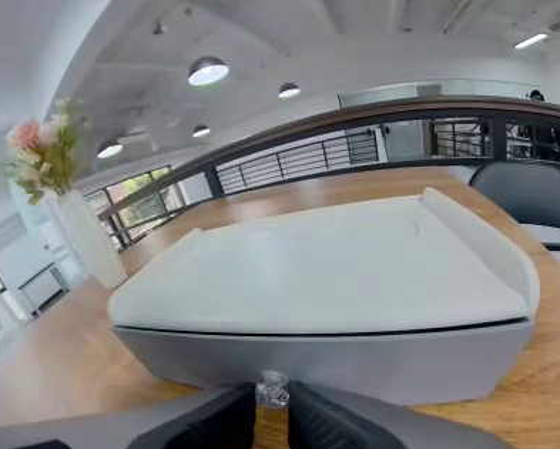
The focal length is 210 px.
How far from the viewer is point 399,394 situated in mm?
92

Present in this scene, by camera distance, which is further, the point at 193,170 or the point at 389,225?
the point at 193,170

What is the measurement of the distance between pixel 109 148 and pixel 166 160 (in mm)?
2426

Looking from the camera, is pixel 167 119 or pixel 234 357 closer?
pixel 234 357

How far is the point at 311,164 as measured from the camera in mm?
6481

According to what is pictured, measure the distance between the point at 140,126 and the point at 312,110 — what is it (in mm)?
4587

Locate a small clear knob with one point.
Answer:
(271, 389)

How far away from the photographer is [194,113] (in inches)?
221.87

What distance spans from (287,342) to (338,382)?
0.133 feet

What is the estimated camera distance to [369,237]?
0.449 ft

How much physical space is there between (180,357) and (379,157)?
6390mm

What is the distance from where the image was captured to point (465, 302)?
3.36 inches

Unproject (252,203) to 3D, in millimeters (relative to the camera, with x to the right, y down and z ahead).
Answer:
(-92, -75, 748)

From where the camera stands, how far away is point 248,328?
9.9cm

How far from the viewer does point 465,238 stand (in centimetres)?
11.4

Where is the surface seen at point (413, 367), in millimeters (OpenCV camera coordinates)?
(73, 71, 88)

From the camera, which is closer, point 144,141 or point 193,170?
point 193,170

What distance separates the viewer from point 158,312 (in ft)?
0.39
